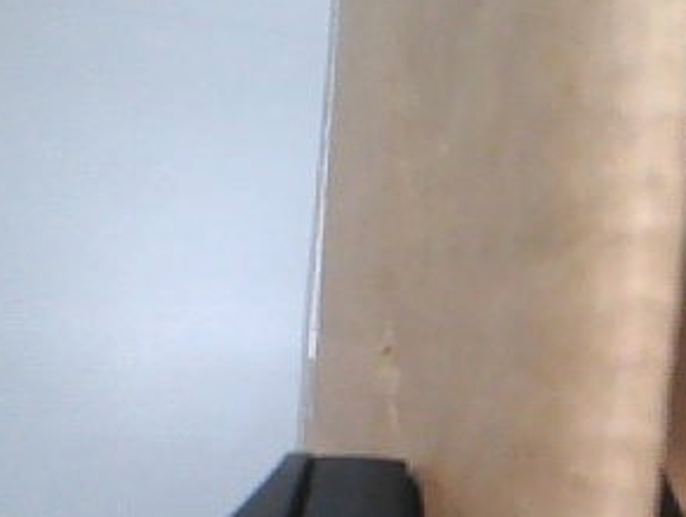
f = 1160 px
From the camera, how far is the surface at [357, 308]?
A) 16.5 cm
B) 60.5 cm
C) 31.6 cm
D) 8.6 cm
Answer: A
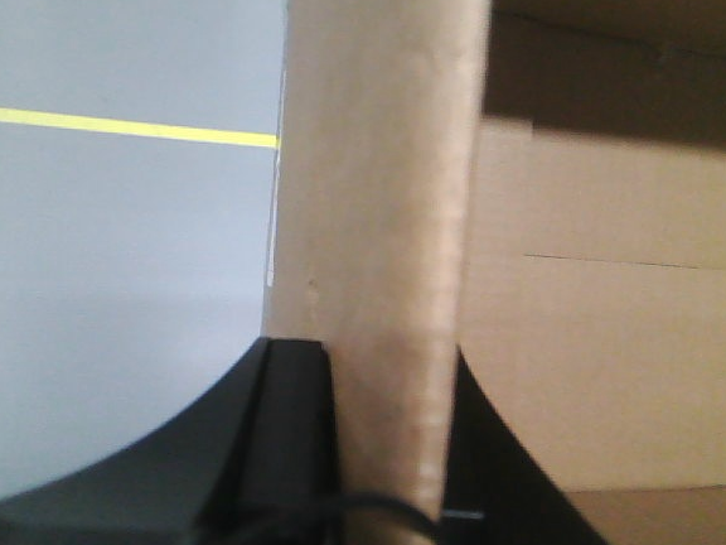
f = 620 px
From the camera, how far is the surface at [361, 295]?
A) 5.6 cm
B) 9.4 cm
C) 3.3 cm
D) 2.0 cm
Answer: B
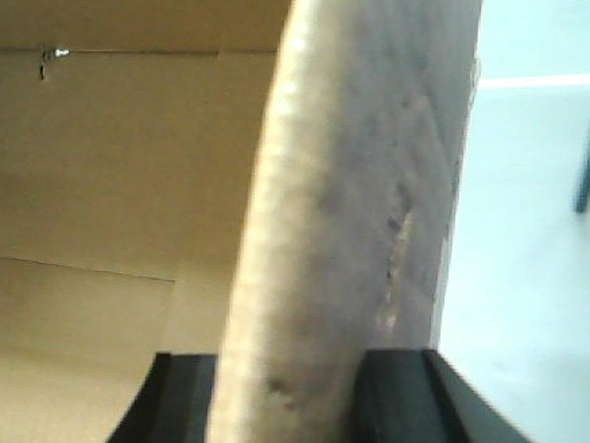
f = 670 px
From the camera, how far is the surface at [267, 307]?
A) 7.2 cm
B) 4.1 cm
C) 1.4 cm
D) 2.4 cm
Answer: A
